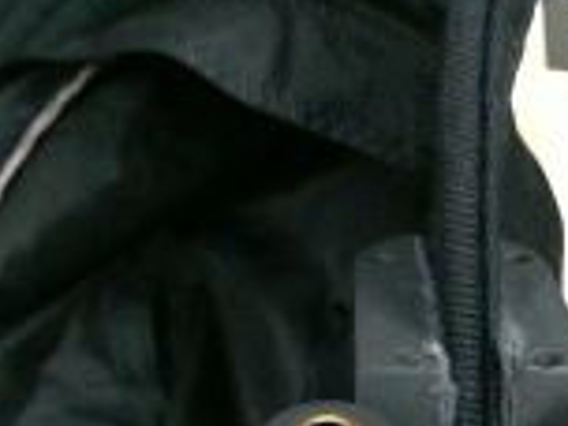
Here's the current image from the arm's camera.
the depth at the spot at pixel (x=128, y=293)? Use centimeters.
27.9 cm

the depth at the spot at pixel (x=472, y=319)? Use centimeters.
8.4 cm

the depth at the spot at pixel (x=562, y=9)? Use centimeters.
37.5 cm

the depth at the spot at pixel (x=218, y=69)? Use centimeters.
18.5 cm

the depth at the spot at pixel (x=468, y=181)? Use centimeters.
8.7 cm

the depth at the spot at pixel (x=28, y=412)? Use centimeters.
27.1 cm

